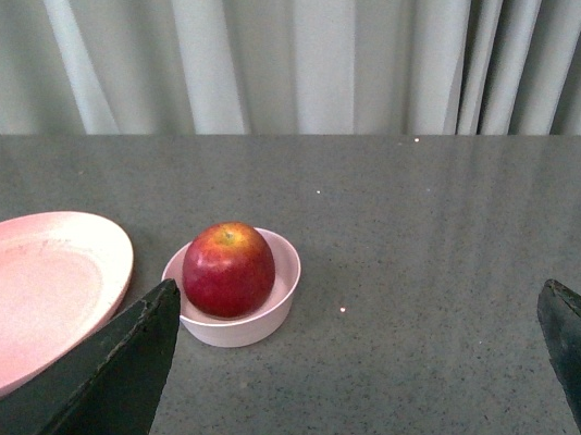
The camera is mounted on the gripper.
side-to-side offset of the apple seen at <227, 269> from fingertips
Report lengths in centimeters. Count right as positive.

-8.4

Left or right: which way must the jaws travel to line up with the bowl seen at <282, 290>?

left

Move the end effector until it points at the plate seen at <40, 293> — how far in each direction, sideways and vertical in centimeters? Use signs: + is right and down.

(-28.0, +21.8)

